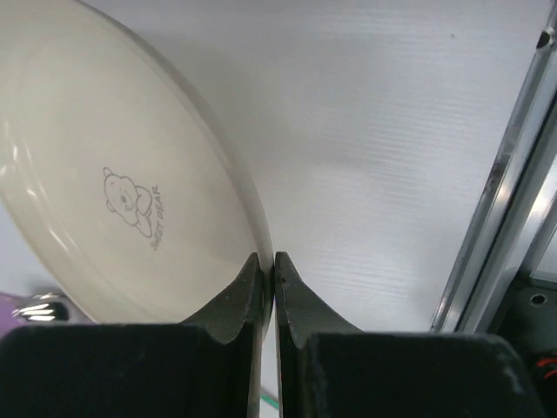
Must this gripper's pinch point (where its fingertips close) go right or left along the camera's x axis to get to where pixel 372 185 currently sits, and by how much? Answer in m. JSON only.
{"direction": "right", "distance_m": 0.065}

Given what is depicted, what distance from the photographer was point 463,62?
0.607 ft

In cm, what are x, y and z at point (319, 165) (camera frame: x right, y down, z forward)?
(2.7, -3.1, 22.6)

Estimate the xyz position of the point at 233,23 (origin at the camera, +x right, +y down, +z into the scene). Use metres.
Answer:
(-0.027, -0.112, 0.203)

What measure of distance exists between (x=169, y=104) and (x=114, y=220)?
0.287ft

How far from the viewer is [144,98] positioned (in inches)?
5.44

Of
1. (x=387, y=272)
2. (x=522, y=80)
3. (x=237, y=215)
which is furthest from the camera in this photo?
(x=387, y=272)

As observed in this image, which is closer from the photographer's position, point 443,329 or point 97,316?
point 97,316

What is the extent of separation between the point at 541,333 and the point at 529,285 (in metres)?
0.041

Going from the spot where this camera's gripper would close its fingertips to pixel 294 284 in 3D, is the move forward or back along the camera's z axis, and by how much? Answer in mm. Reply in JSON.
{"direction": "back", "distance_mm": 43}

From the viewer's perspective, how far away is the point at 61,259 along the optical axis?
0.701ft

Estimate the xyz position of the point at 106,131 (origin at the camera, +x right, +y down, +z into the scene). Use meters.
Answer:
(-0.081, -0.038, 0.160)

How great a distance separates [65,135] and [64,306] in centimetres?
23.3

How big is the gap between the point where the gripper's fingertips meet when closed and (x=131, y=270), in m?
0.099

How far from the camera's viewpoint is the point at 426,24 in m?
0.182

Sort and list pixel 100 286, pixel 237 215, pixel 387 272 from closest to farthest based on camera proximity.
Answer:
pixel 237 215, pixel 100 286, pixel 387 272

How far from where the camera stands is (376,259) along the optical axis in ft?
0.804

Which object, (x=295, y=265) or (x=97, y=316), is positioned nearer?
(x=97, y=316)

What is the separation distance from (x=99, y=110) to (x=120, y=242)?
77 millimetres

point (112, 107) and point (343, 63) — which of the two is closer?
point (112, 107)

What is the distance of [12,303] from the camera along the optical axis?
356 millimetres

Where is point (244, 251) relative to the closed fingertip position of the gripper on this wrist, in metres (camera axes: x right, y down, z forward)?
(-0.012, -0.002, 0.007)

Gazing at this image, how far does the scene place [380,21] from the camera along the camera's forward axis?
0.186 m

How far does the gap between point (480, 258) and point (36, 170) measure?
0.288 metres

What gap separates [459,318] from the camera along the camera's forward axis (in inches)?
10.26

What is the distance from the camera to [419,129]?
204 mm

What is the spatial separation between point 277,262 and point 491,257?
0.182 meters
